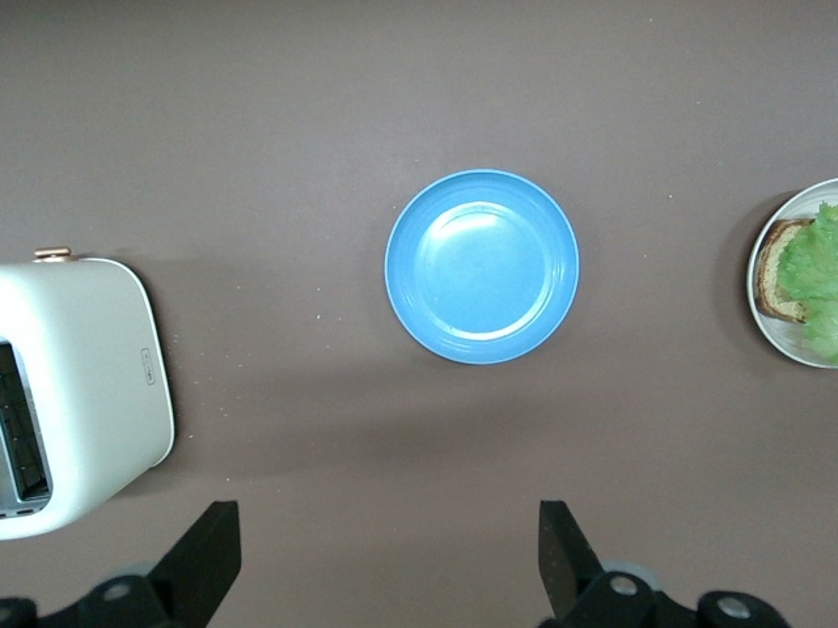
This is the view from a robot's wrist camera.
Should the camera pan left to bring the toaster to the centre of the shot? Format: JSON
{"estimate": "yes"}
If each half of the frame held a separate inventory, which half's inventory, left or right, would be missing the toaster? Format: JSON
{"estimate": "right"}
